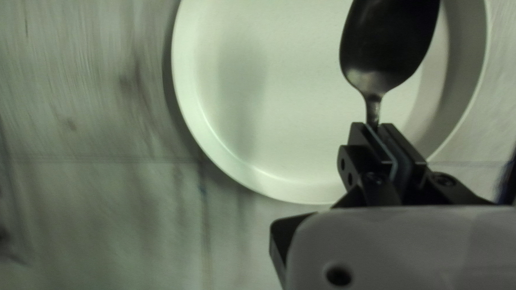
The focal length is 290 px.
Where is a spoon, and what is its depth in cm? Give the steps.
Position in the image: (389, 26)
Opposite edges: (340, 44), (417, 68)
Span in the image = √((417 − 340)² + (68 − 44)²) = 81 px
Actual span ≈ 4.0 cm
Depth = focal length × actual span / span in the image = 290 × 4.0 / 81 = 14.3 cm
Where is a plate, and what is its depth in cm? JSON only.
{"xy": [271, 105], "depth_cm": 25.5}
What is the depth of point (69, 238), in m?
0.345
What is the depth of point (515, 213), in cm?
8.0
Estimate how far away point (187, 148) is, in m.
0.282
